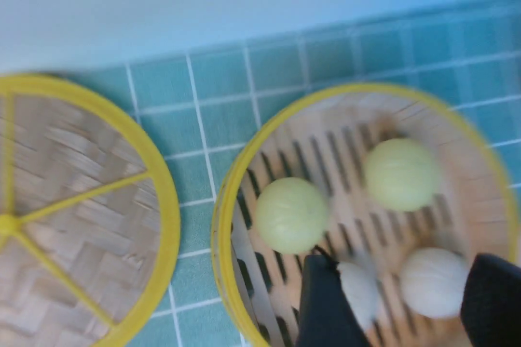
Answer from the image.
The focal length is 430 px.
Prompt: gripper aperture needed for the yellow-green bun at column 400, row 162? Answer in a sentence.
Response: The yellow-green bun at column 400, row 162 is roughly 0.052 m across.

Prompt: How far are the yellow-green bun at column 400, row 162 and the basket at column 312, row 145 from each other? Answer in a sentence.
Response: The yellow-green bun at column 400, row 162 and the basket at column 312, row 145 sit about 0.065 m from each other.

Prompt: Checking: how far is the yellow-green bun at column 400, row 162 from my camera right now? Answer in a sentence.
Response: The camera sees the yellow-green bun at column 400, row 162 at a depth of 0.311 m.

